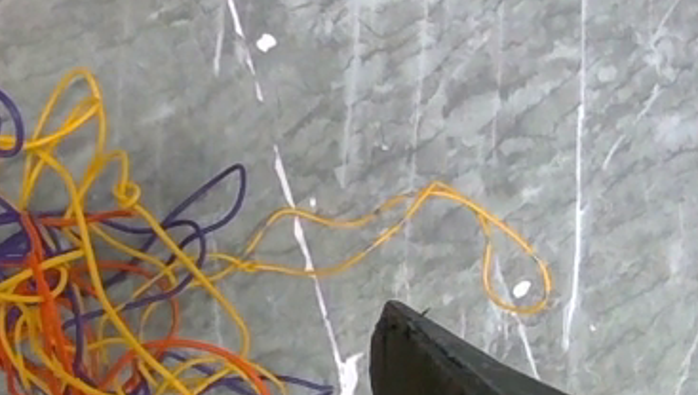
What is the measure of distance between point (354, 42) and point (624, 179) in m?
0.134

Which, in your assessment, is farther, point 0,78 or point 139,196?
point 139,196

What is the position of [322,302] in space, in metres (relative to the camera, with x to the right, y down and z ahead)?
(-0.011, 0.039, 0.308)

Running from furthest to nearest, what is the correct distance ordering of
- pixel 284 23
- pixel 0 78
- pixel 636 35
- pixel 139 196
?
pixel 636 35
pixel 284 23
pixel 139 196
pixel 0 78

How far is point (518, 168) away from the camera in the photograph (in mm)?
350

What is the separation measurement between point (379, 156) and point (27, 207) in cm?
13.3

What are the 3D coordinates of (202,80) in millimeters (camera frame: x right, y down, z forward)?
(-52, -42, 290)

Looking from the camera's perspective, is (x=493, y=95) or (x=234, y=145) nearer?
(x=234, y=145)

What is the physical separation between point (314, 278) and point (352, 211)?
1.15 inches

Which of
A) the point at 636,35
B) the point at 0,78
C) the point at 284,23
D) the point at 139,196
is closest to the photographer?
the point at 0,78

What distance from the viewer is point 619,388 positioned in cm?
36.9

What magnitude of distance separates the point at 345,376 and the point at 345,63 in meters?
0.118

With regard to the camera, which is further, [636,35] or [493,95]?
[636,35]

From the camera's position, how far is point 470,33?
1.123 feet

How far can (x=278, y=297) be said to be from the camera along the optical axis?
30.1cm

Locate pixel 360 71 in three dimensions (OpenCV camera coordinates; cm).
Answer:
(0.3, -4.8, 32.0)

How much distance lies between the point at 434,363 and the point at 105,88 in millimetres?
193

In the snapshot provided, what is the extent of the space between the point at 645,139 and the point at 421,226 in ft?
0.375

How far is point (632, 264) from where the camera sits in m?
0.374

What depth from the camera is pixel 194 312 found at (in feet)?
0.938

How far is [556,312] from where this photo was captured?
0.356 metres

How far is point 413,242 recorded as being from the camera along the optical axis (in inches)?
12.88

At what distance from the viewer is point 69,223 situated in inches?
10.32
